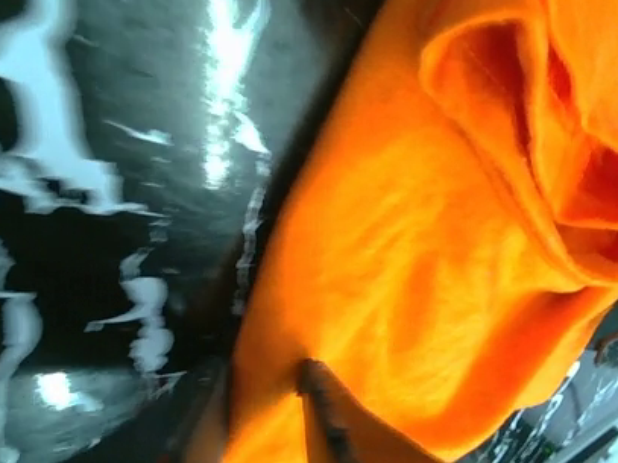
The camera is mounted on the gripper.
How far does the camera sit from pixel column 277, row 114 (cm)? Roughly 11.7 cm.
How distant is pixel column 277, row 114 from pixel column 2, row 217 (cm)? About 5.4 cm apart.
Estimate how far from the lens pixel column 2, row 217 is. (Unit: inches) 3.6 in from the camera.
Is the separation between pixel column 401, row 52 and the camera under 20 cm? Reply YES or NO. YES
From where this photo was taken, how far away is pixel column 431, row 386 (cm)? The depth is 19.1 cm.
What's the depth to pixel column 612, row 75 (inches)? 5.2 in, roughly.
